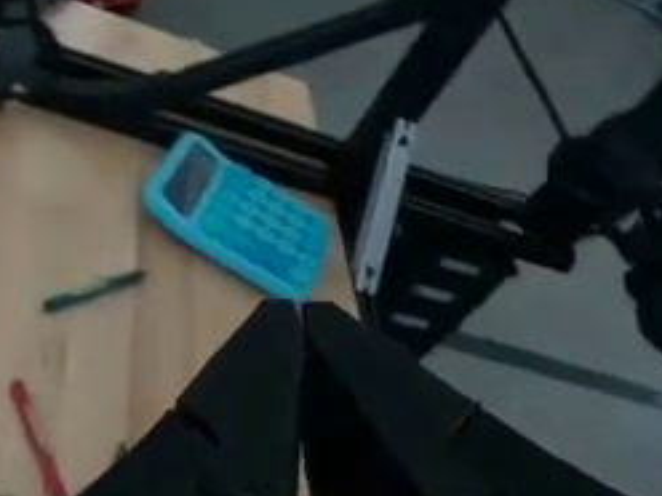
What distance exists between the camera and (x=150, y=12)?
2536 millimetres

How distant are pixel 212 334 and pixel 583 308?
7.395 feet

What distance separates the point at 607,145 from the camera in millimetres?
846

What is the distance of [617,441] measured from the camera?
2356 mm

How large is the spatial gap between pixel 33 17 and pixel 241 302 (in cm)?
28.8

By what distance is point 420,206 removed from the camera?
2.812 ft

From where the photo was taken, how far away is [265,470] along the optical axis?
6.5 cm

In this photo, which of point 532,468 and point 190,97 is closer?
point 532,468

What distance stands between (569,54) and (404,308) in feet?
10.978

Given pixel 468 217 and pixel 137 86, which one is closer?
pixel 137 86

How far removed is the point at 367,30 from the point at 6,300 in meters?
0.347

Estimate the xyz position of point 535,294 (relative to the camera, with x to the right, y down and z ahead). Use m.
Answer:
(0.587, 0.133, 2.628)

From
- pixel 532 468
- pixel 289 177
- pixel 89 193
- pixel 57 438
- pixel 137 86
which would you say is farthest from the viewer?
pixel 289 177

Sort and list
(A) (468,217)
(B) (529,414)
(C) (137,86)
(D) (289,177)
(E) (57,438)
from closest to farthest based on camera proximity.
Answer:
(E) (57,438)
(C) (137,86)
(D) (289,177)
(A) (468,217)
(B) (529,414)

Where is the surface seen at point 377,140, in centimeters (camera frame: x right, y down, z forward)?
(3.9, -9.7, 77.8)

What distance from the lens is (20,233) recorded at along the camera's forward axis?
59.5 cm

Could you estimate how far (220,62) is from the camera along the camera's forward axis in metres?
0.699

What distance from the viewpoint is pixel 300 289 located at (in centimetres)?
68.1

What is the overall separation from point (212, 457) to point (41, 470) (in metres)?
0.461

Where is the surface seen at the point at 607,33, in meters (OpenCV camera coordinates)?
(1.375, -1.089, 4.477)

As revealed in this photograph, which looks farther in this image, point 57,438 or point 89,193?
point 89,193

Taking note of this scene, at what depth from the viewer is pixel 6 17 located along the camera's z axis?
651 mm

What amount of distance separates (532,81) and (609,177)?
281.1 cm
